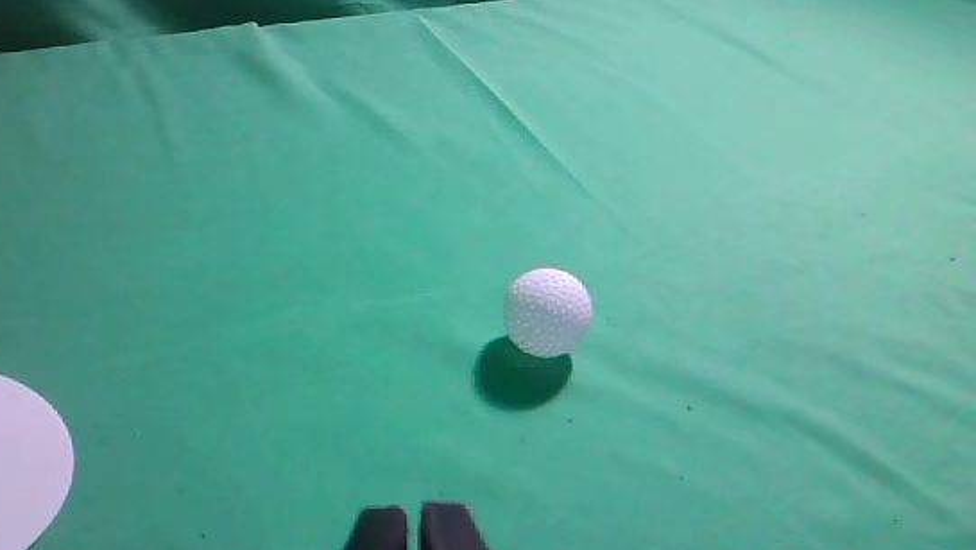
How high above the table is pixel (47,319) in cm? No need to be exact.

0 cm.

